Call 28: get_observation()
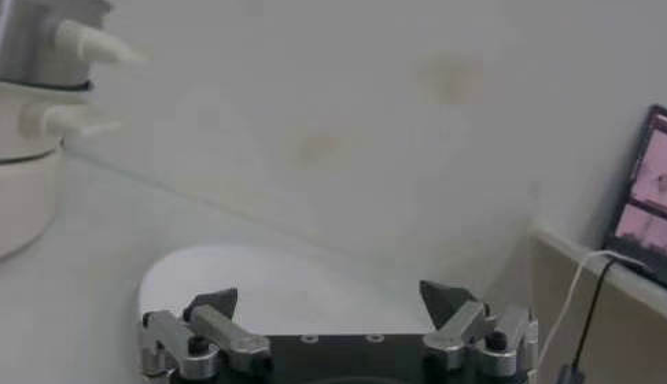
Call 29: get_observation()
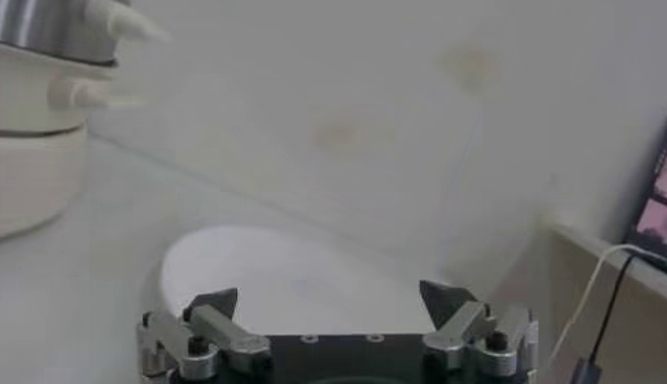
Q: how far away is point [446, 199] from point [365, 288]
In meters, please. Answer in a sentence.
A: The vector from point [365, 288] to point [446, 199] has a length of 0.279 metres.
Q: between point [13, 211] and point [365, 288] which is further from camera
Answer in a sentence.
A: Between point [13, 211] and point [365, 288], the more distant from the lens is point [365, 288].
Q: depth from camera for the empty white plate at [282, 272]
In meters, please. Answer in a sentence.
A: The empty white plate at [282, 272] lies at roughly 0.479 metres from the camera.
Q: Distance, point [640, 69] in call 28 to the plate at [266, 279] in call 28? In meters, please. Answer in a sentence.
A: Point [640, 69] in call 28 and the plate at [266, 279] in call 28 sit about 0.696 metres from each other.
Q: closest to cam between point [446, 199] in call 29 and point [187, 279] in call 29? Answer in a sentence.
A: Of point [446, 199] in call 29 and point [187, 279] in call 29, nearest the camera position is point [187, 279] in call 29.
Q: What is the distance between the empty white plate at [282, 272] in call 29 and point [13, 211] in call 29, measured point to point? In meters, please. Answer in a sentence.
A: Measured in 3D, the distance from the empty white plate at [282, 272] in call 29 to point [13, 211] in call 29 is 0.251 metres.
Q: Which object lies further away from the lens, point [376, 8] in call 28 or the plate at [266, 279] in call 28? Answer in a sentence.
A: Comparing the plate at [266, 279] in call 28 and point [376, 8] in call 28, the more distant object is point [376, 8] in call 28.
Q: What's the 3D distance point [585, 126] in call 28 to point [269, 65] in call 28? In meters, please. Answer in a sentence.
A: Measured point to point, point [585, 126] in call 28 and point [269, 65] in call 28 are 0.524 metres apart.
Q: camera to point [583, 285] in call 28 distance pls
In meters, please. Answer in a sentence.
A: Measured from the camera, point [583, 285] in call 28 is 0.649 metres away.
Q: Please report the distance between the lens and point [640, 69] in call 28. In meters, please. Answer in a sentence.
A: Point [640, 69] in call 28 appears at a camera distance of 0.756 metres.
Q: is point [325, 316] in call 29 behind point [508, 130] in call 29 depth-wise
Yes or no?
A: No
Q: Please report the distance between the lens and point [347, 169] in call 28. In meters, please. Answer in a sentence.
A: The scene depth at point [347, 169] in call 28 is 0.719 metres.
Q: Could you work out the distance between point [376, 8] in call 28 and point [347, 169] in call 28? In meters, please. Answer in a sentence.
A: From point [376, 8] in call 28 to point [347, 169] in call 28 it is 0.245 metres.
